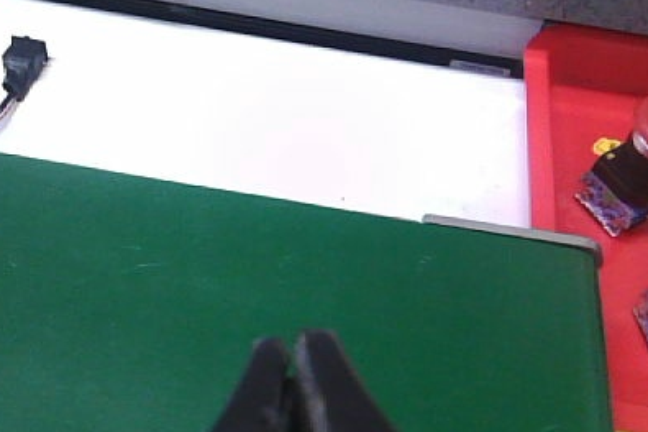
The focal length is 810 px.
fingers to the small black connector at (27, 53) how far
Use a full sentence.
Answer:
Measured at the fingertips, my distance to the small black connector at (27, 53) is 40.7 centimetres.
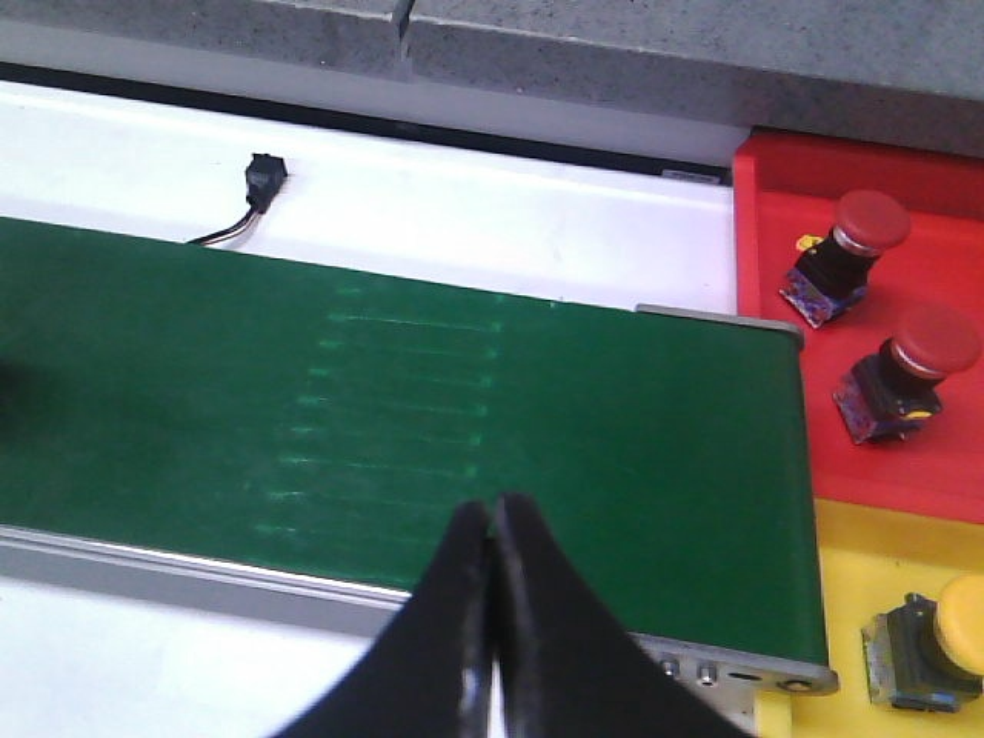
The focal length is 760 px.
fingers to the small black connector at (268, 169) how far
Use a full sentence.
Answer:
Measured at the fingertips, my distance to the small black connector at (268, 169) is 42.1 centimetres.
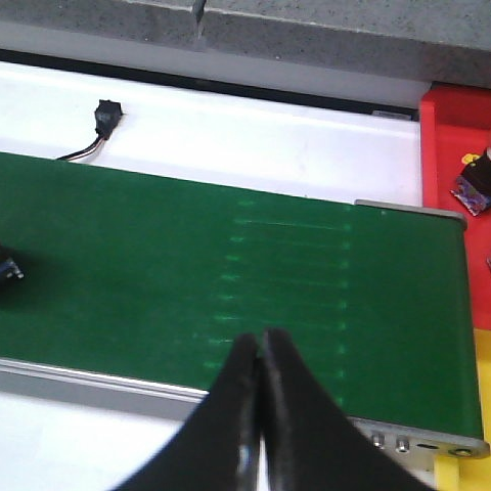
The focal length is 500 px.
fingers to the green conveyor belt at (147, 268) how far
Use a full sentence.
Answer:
Measured at the fingertips, my distance to the green conveyor belt at (147, 268) is 21.8 centimetres.
